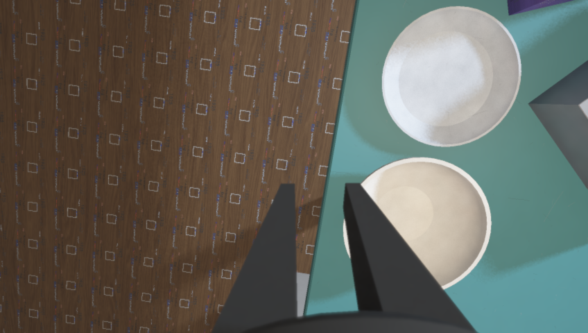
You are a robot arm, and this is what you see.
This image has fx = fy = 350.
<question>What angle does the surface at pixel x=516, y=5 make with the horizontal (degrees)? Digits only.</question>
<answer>90</answer>
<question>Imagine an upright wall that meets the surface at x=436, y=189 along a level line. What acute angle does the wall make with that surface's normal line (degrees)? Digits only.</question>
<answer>36</answer>
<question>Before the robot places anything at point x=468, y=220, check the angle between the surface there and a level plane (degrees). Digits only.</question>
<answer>53</answer>
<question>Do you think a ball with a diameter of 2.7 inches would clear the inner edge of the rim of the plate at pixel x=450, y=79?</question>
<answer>Yes.</answer>
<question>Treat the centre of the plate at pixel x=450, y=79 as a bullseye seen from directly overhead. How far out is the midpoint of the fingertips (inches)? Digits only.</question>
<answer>5.8</answer>
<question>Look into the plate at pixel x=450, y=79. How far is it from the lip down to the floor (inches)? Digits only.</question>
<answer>0.6</answer>
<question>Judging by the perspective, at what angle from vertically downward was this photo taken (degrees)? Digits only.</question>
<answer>11</answer>
